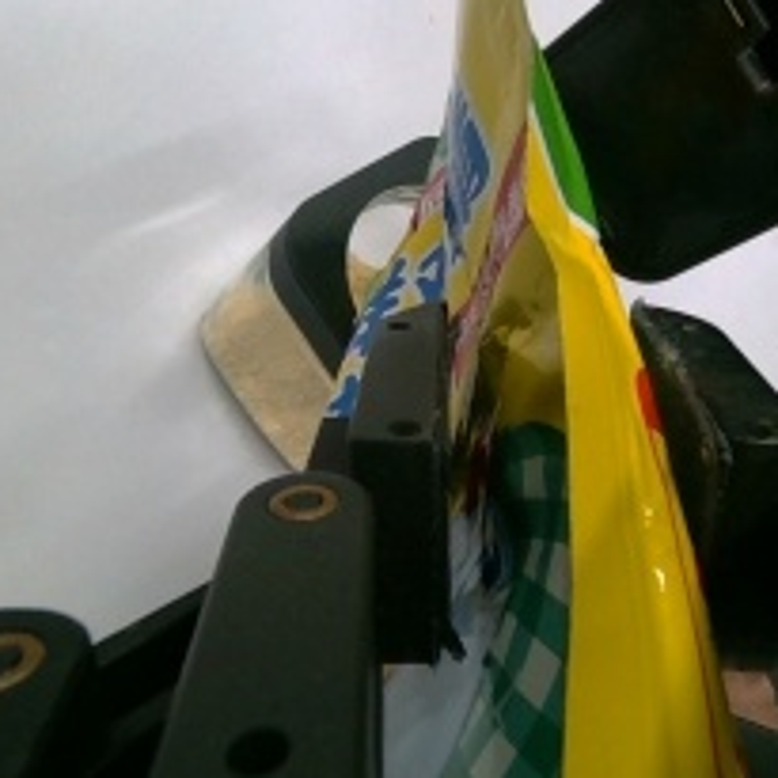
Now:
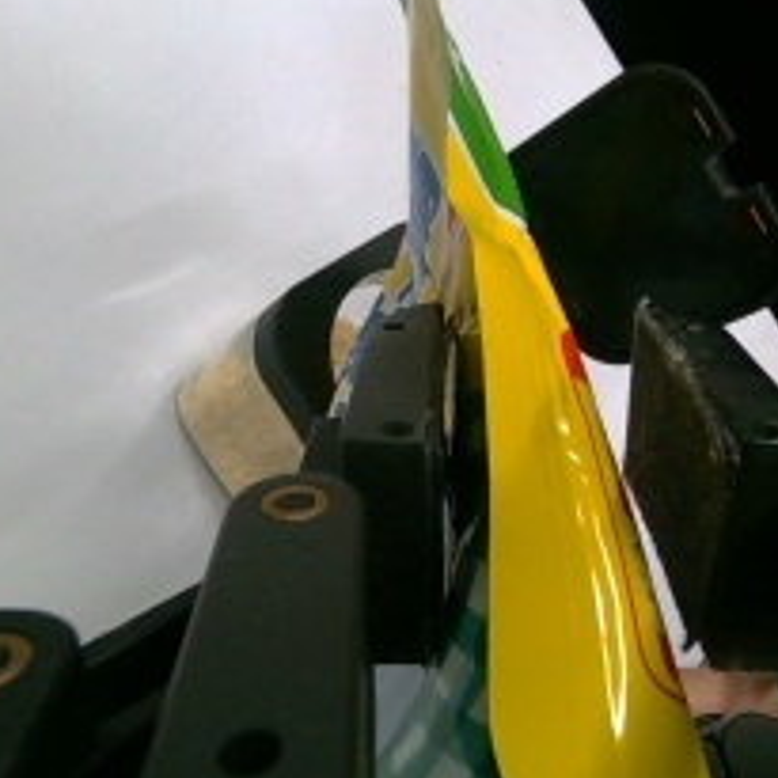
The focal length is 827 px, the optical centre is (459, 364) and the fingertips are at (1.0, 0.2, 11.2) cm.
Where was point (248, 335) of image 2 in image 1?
[265, 263]
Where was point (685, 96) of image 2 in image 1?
out of view
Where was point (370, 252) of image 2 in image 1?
[389, 166]
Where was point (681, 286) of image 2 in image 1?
[714, 193]
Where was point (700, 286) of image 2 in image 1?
[734, 192]
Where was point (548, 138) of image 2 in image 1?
[571, 40]
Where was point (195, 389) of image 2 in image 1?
[218, 319]
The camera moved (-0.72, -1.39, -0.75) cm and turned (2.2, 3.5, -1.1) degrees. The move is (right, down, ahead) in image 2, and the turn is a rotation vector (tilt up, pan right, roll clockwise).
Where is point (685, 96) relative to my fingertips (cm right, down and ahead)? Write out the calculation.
Same point in image 1: out of view, so can't triangulate
Estimated depth ≈ 21.3 cm
Right of the camera = (x - centre x) · depth / focal length = (685 - 459) · 21.3 / 827 = 5.8 cm
Down from the camera = (y - centre y) · depth / focal length = (96 - 364) · 21.3 / 827 = -6.9 cm
From the fingertips = (right, down, depth) - fingertips = (5.8, -6.9, 21.3) - (1.0, 0.2, 11.2) = (4.8, -7.1, 10.1) cm
If I closed now, would that point be between the fingertips? no
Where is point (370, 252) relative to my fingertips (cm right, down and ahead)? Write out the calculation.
Same point in image 1: (389, 166)
Lens distortion: small
Without the rotation = (389, 166) rotated by (-2.2, -3.5, 1.1) degrees = (342, 196)
Disparity in y = 196 - 252 = -56 px
Pixels from centre = 196 - 364 = -168 px
Depth = (focal length · move down - pixels from centre · move ahead) / disparity = (827 · (-1.39) - (-168) · (-0.75)) / (-56) = (-1149.53 - 126) / (-56) = -1275.53 / (-56) = 22.8 cm
Right of the camera = (x - centre x) · depth / focal length = (370 - 459) · 22.8 / 827 = -2.5 cm
Down from the camera = (y - centre y) · depth / focal length = (252 - 364) · 22.8 / 827 = -3.1 cm
From the fingertips = (right, down, depth) - fingertips = (-2.5, -3.1, 22.8) - (1.0, 0.2, 11.2) = (-3.5, -3.3, 11.6) cm
If I closed now, would that point be between the fingertips? no
